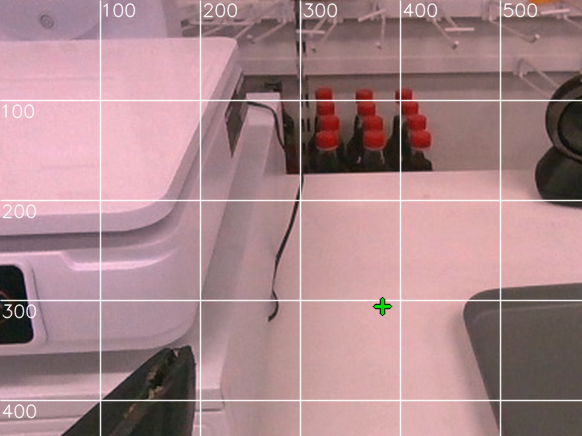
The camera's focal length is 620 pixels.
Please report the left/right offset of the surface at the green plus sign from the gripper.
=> 0.6 cm left
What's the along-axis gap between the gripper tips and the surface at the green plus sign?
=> About 32.9 cm
